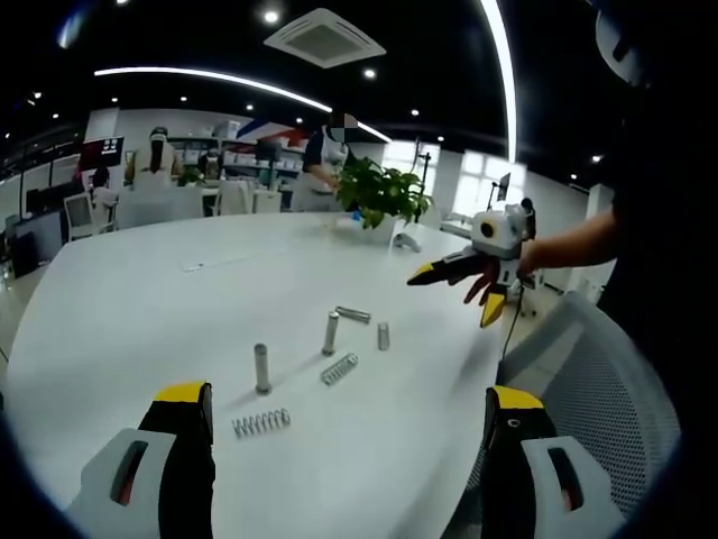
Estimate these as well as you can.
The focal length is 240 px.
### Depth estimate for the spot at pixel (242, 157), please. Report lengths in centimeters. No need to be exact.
roughly 412 centimeters

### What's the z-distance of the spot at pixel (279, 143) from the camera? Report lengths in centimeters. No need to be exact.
roughly 348 centimeters

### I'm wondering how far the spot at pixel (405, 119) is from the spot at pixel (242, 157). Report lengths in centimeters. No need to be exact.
roughly 349 centimeters

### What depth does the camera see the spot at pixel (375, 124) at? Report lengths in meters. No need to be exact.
roughly 4.46 meters

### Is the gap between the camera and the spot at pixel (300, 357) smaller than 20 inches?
yes

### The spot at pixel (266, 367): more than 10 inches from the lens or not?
no

